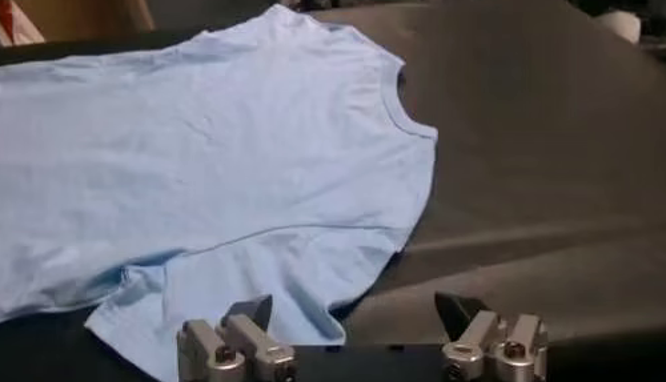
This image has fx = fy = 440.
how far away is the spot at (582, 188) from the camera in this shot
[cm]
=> 34.8 cm.
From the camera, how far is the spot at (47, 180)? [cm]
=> 39.4 cm.
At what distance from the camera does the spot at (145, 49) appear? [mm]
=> 587 mm.
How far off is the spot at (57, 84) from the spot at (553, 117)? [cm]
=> 55.7 cm.
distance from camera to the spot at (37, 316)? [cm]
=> 28.8 cm.
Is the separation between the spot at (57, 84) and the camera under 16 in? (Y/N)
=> N.
